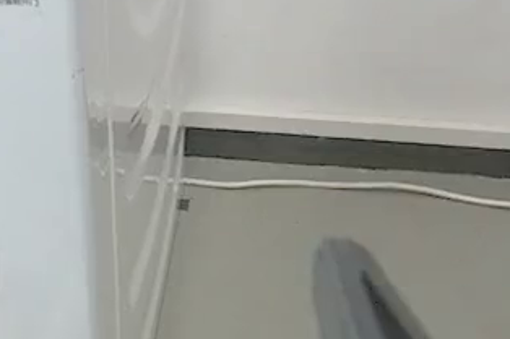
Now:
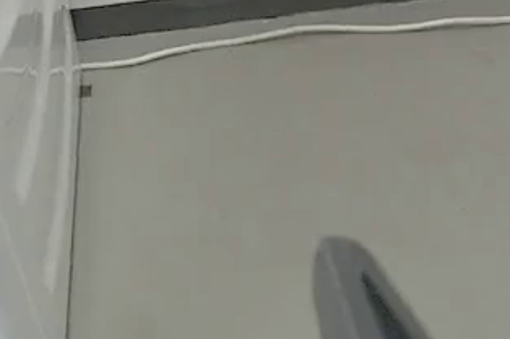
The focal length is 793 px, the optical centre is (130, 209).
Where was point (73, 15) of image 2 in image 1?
[187, 132]
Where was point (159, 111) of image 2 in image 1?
[252, 237]
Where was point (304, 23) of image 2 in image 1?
[401, 181]
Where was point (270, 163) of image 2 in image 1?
hidden
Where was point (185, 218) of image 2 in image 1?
out of view
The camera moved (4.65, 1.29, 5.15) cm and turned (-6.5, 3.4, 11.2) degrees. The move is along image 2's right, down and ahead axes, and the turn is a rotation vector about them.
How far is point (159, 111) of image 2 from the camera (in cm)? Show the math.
In image 1: (252, 237)
Lens distortion: small
With the camera's turn undone = (252, 237) rotated by (6.5, -3.4, -11.2) degrees = (199, 128)
Shift in x = 199 - 159 = 40 px
Pixels from centre = 199 - 130 = 69 px
Depth = (focal length * move right - pixels from centre * move ahead) / shift = (793 * 4.65 - 69 * 5.15) / 40 = (3687.45 - 355.35) / 40 = 3332.1 / 40 = 83.3 cm
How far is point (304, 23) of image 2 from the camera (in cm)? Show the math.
In image 1: (401, 181)
Lens distortion: small
With the camera's turn undone = (401, 181) rotated by (6.5, -3.4, -11.2) degrees = (334, 44)
Shift in x = 334 - 304 = 30 px
Pixels from centre = 334 - 130 = 204 px
Depth = (focal length * move right - pixels from centre * move ahead) / shift = (793 * 4.65 - 204 * 5.15) / 30 = (3687.45 - 1050.6) / 30 = 2636.85 / 30 = 87.9 cm
